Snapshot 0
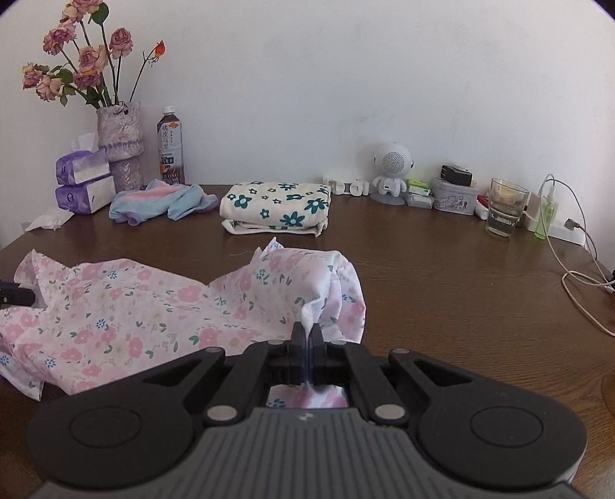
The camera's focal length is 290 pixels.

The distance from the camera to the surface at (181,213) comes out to 48.2 centimetres.
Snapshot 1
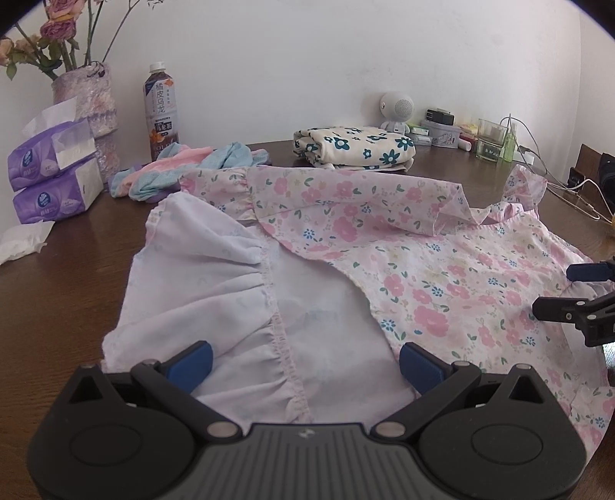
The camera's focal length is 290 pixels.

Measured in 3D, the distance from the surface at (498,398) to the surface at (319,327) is 11.4 centimetres.
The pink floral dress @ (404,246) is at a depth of 22.8 centimetres.
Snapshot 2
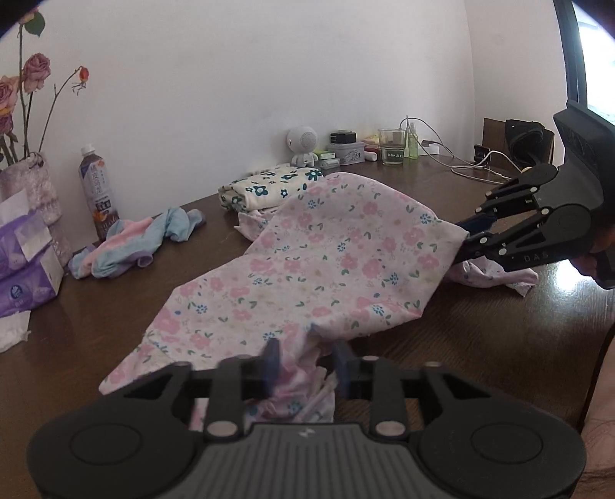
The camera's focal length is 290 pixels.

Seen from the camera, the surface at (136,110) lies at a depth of 46.5 centimetres.
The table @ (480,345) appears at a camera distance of 19.8 centimetres.
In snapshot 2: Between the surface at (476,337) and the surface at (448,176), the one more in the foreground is the surface at (476,337).
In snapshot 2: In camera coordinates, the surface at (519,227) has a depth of 17.6 centimetres.
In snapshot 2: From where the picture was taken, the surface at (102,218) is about 46.5 centimetres away.
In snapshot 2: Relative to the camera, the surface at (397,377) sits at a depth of 8.7 centimetres.
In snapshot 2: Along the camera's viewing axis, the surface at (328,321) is 16.8 centimetres out.
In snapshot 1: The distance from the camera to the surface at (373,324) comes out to 17.0 centimetres.
